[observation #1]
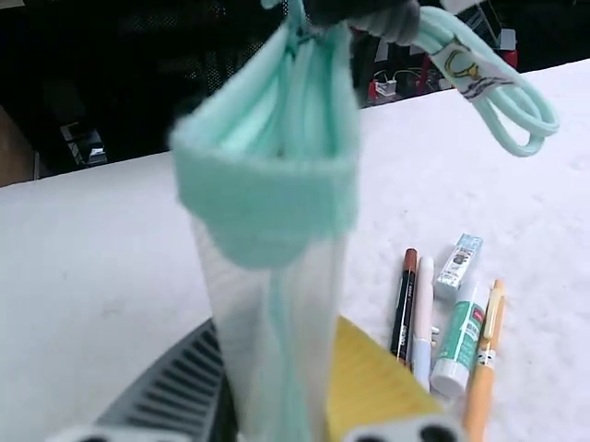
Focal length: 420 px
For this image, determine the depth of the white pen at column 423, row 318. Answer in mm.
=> 285
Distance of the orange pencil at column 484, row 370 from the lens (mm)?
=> 254
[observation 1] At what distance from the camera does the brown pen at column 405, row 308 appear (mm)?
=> 293
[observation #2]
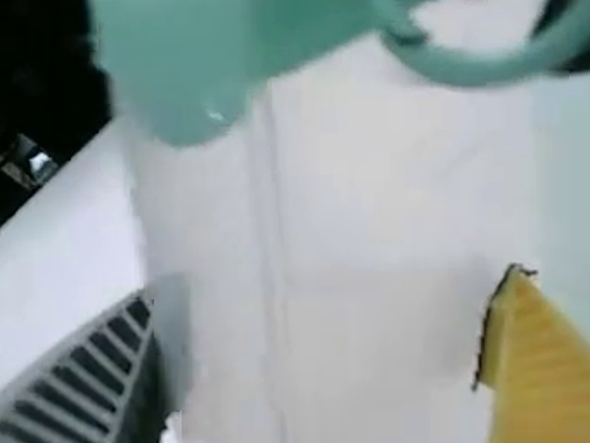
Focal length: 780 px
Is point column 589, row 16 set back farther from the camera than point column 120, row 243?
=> nope
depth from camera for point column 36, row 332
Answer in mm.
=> 458
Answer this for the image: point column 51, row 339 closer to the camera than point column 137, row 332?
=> nope
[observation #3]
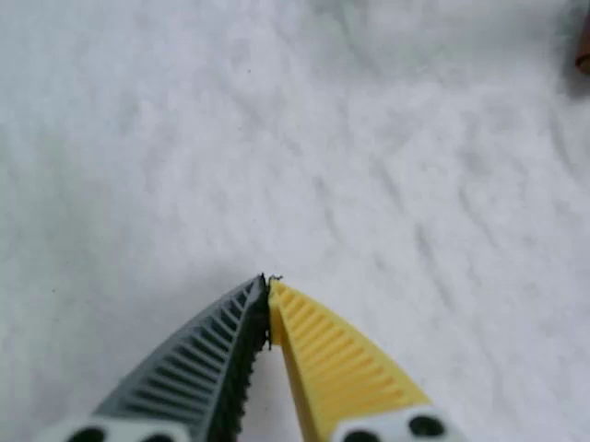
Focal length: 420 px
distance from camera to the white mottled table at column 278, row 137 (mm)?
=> 156
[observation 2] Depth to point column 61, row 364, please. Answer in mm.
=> 104
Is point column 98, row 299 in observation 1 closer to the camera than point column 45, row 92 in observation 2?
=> yep
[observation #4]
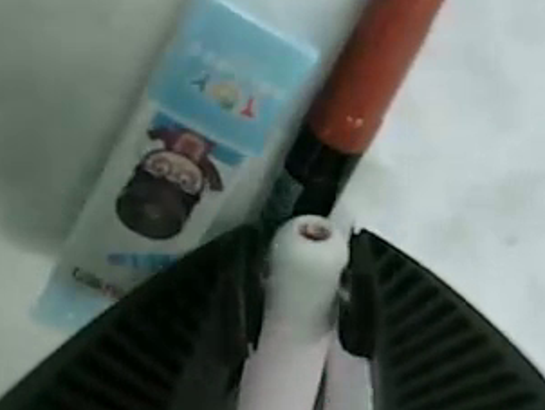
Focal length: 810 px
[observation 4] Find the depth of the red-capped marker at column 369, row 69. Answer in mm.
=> 124
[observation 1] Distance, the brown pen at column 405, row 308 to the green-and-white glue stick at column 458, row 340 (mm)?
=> 41
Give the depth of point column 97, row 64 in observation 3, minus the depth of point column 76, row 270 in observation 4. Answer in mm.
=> 38
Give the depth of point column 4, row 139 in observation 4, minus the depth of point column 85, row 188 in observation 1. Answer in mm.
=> -287
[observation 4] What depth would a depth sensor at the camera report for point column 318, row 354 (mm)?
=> 135
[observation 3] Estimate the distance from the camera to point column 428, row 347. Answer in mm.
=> 136
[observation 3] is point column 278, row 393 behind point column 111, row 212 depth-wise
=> nope
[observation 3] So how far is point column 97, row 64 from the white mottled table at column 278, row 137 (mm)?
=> 88
